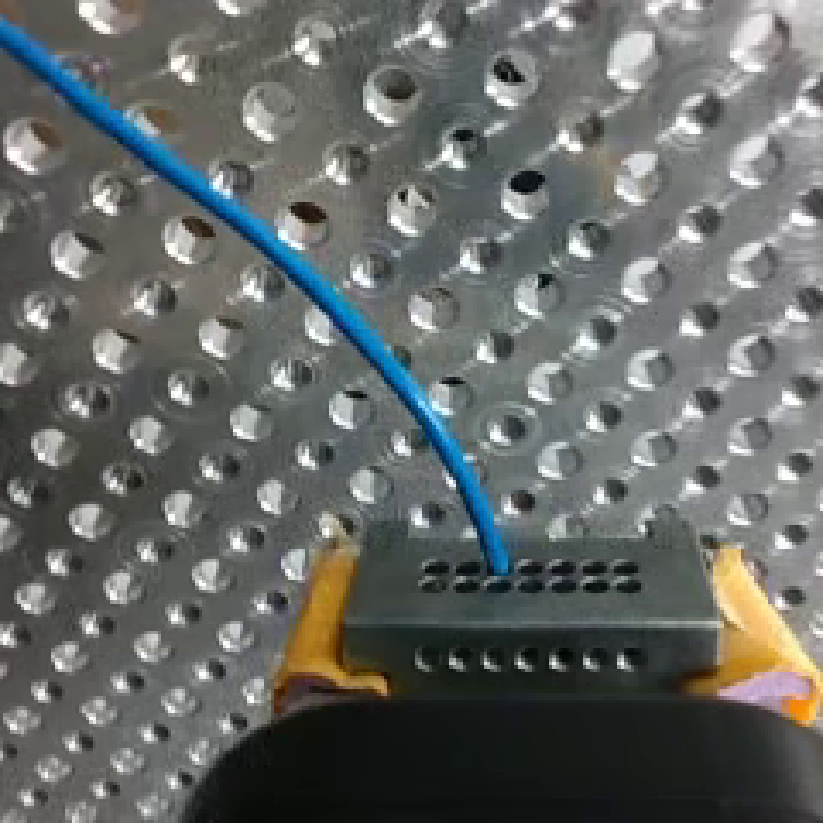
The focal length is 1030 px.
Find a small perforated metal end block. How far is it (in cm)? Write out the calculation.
Pixel: (594, 622)
Edge pixels: (348, 605), (714, 605)
Apparent size = 714 - 348 = 366 px
Actual size: about 4.0 cm
Depth = focal length * actual size / apparent size = 1030 * 4.0 / 366 = 11.3 cm
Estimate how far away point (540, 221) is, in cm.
18.4
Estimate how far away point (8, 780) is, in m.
0.271
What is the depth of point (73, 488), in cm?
21.5
